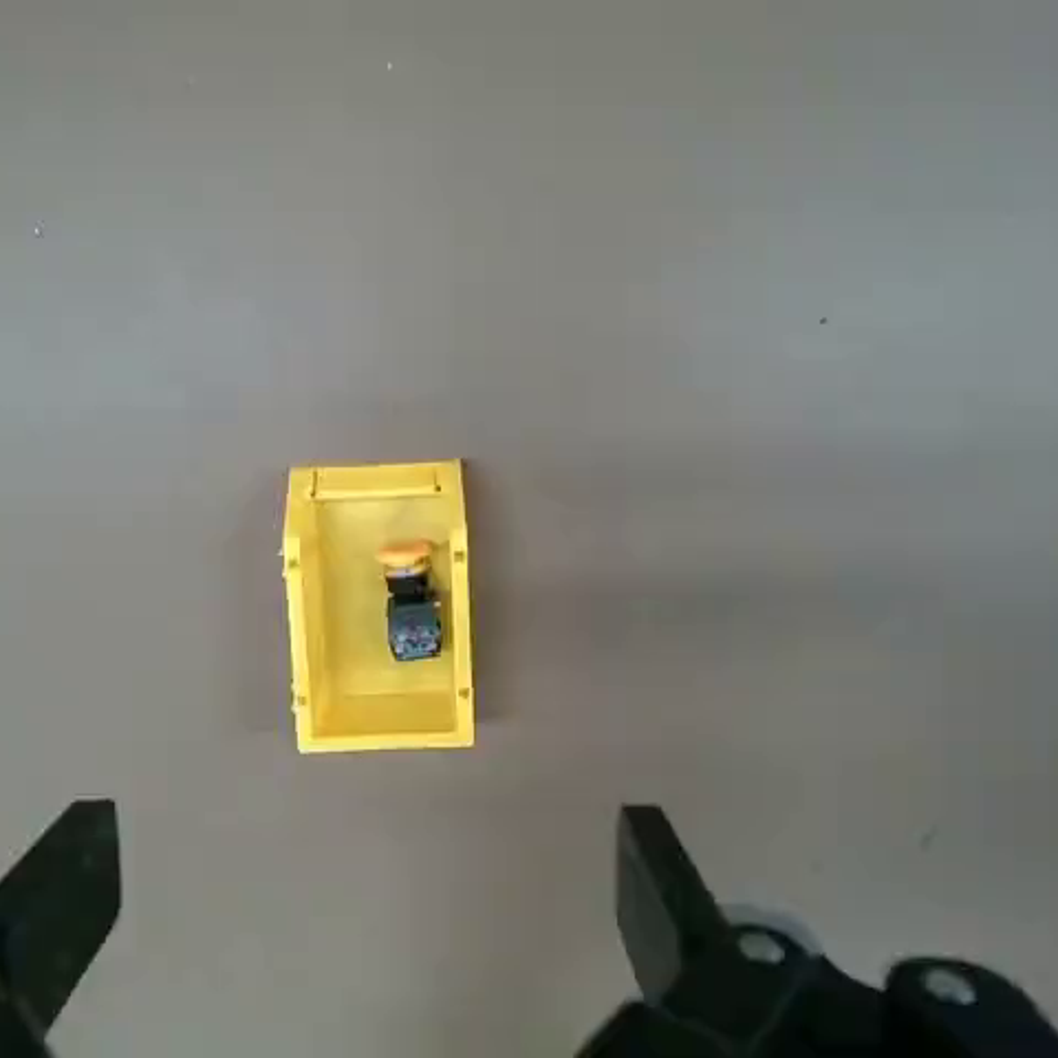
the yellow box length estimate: 7.2 inches
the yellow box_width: 4.4 inches
